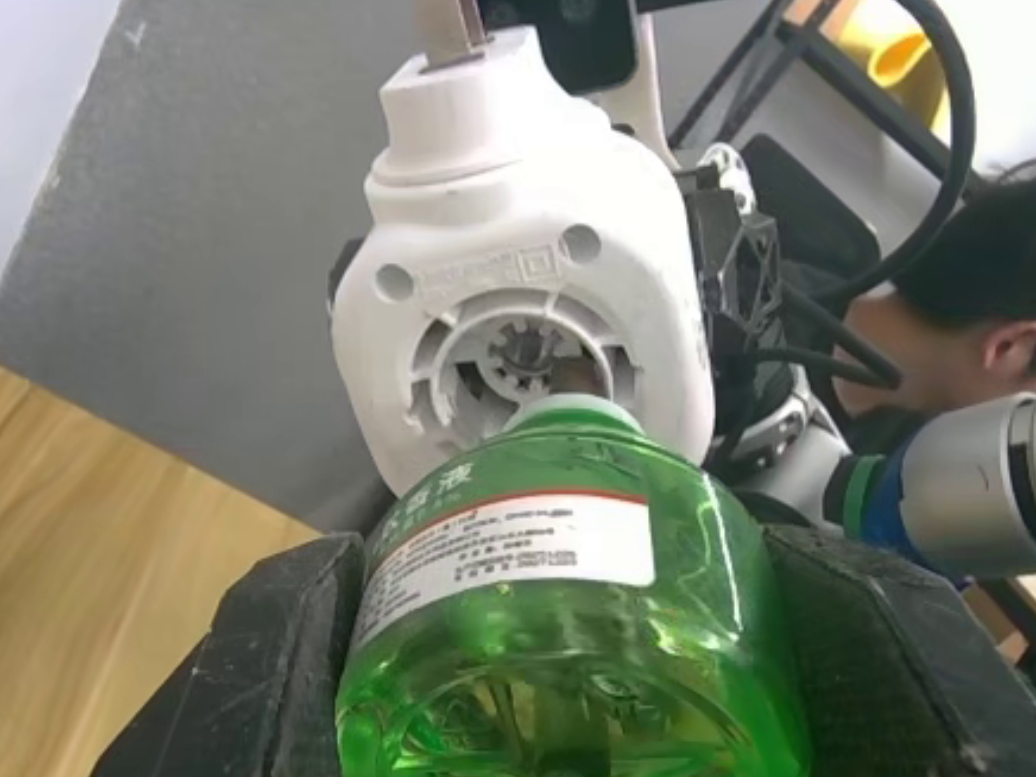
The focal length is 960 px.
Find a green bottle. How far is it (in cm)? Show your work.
Position in the image: (573, 721)
Endpoints: (341, 695), (778, 615)
Apparent size = √((778 − 341)² + (695 − 615)²) = 444 px
Physical size ≈ 4.0 cm
Depth = focal length × physical size ÷ apparent size = 960 × 4.0 ÷ 444 = 8.6 cm
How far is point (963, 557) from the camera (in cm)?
34.2
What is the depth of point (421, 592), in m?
0.082
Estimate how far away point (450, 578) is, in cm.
8.1
